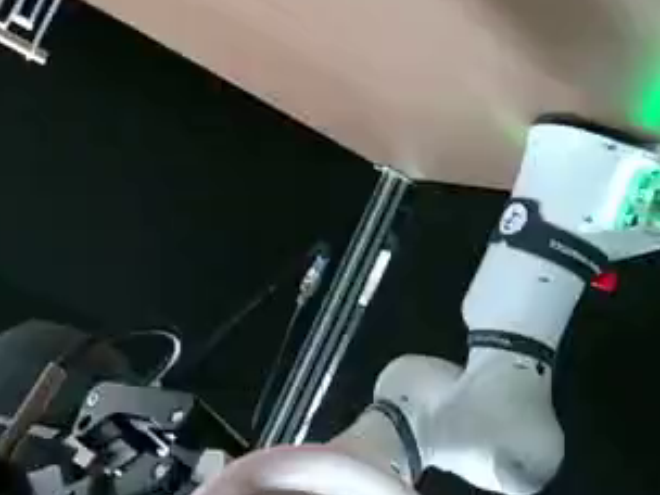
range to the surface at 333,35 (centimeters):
102
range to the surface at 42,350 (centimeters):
32
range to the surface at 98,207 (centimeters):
144
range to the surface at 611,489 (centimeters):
101
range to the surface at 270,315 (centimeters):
161
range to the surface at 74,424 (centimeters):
28
